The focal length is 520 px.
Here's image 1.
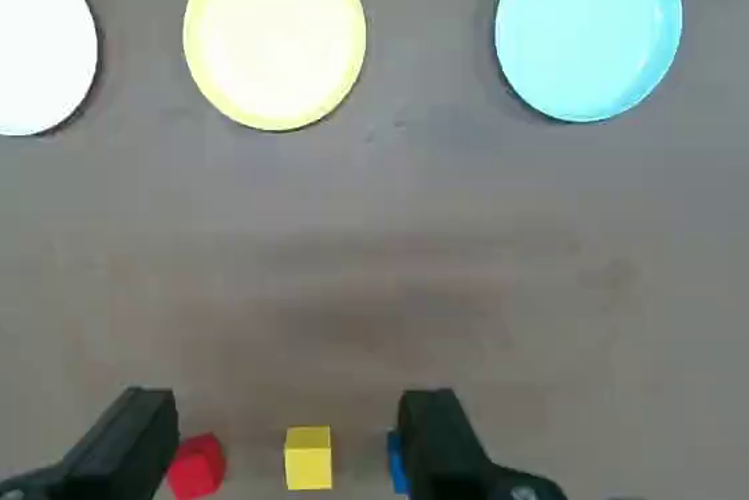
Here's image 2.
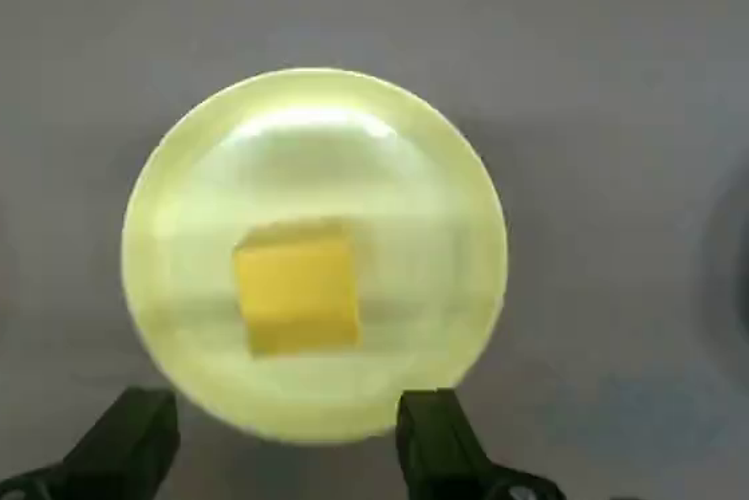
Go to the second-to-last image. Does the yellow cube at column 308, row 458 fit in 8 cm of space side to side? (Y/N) Y
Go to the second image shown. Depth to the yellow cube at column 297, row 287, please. Close to 22.1 cm.
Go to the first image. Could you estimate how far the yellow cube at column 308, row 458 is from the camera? The yellow cube at column 308, row 458 sits about 55.6 cm away.
